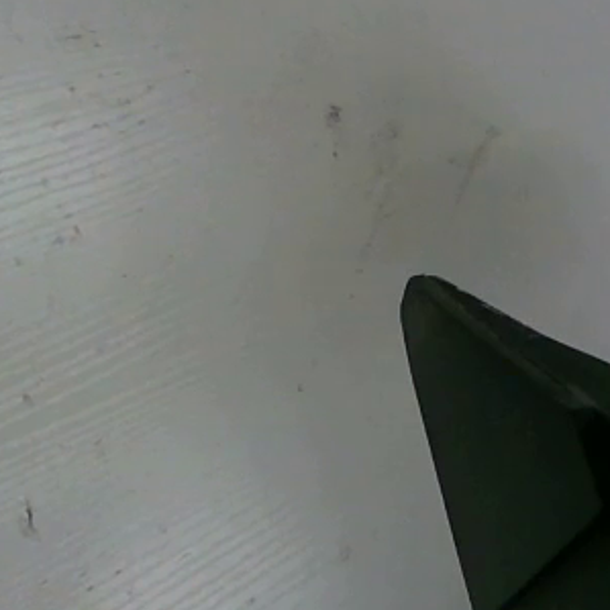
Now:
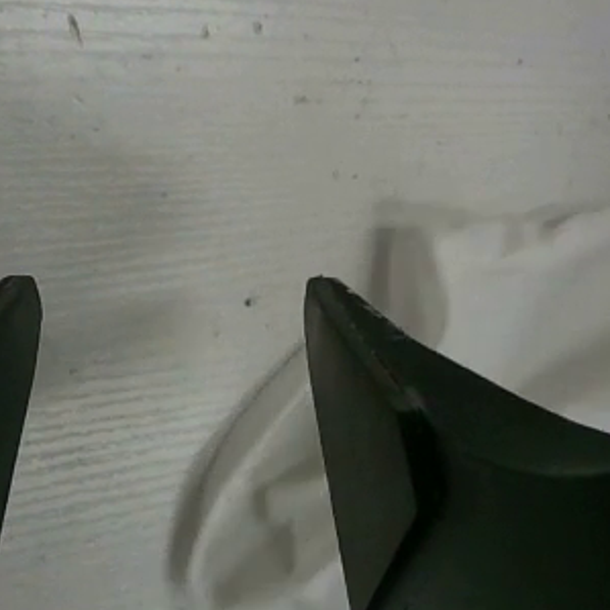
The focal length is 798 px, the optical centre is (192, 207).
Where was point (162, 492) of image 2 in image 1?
out of view
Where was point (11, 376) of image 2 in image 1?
on the gripper
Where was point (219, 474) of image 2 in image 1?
out of view
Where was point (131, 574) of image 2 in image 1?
out of view
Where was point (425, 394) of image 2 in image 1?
on the gripper
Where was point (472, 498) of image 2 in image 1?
on the gripper
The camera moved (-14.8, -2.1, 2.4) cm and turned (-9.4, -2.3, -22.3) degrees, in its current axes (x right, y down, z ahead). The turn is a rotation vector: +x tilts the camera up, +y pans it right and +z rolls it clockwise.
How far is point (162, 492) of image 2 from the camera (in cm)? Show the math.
Same point in image 1: out of view, so can't triangulate
Depth by eye ~ 17.9 cm
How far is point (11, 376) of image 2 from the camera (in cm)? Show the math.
Same point in image 1: it moves with the camera, so can't triangulate
Depth by eye ~ 13.5 cm
